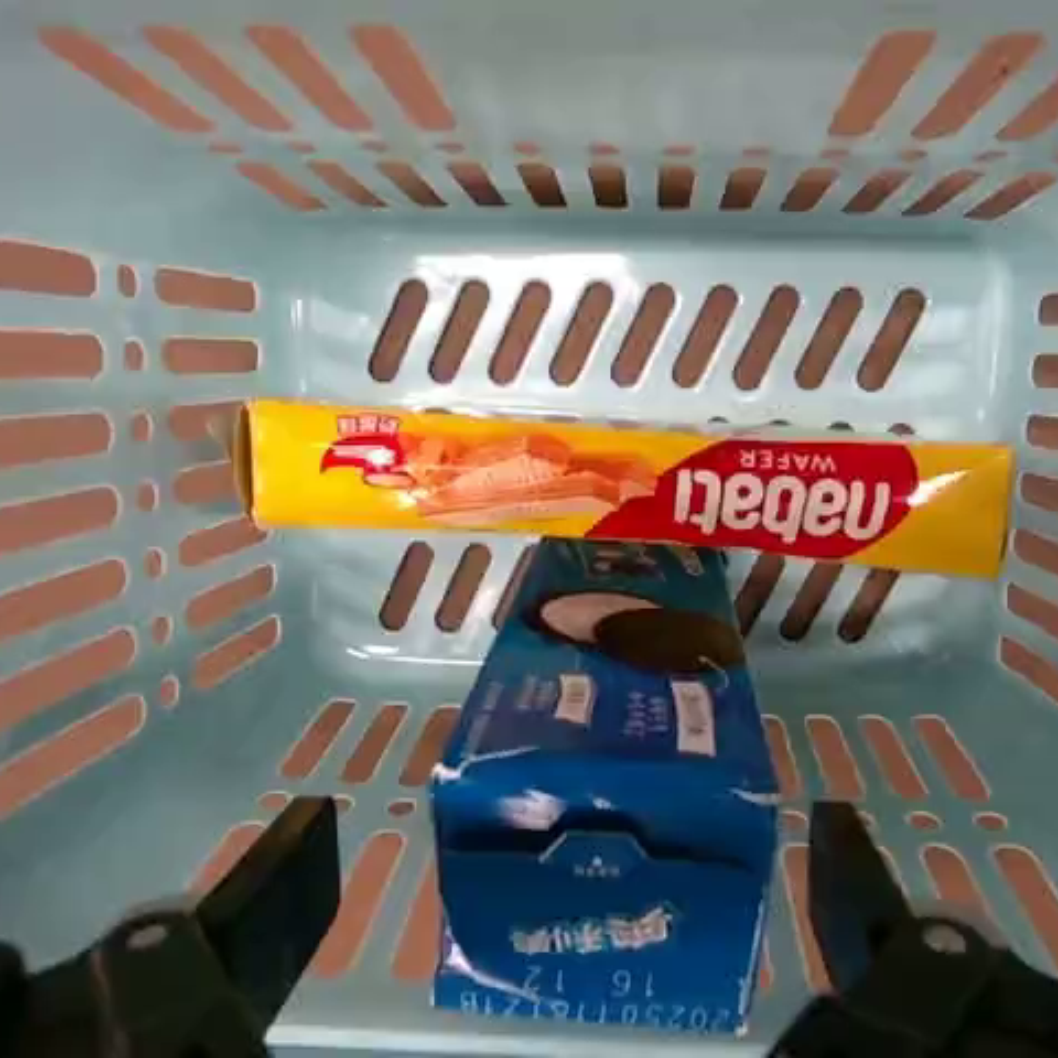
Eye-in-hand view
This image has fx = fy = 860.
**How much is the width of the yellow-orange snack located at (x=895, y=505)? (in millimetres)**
27 mm

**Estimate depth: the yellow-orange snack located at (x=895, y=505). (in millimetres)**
214 mm

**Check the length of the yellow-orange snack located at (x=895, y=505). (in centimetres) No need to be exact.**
20 cm

